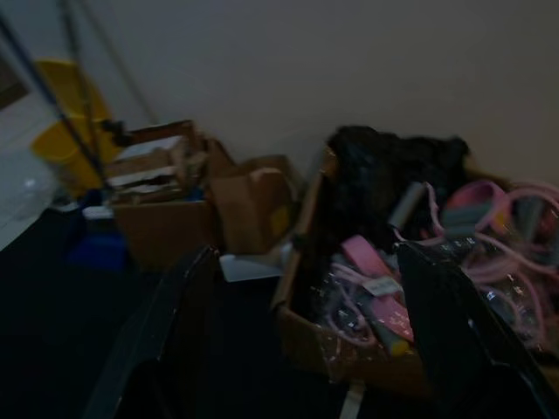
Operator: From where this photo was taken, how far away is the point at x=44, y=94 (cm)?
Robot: Its depth is about 89.8 cm.
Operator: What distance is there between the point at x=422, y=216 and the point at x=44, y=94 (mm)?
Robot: Straight line: 938 mm.
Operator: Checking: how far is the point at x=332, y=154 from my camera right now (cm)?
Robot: About 75.4 cm from the camera.
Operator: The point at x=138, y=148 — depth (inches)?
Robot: Around 35.2 in.
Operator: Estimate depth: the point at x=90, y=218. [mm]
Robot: Approximately 1163 mm.
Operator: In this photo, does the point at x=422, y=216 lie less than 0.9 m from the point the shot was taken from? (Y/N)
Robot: Y
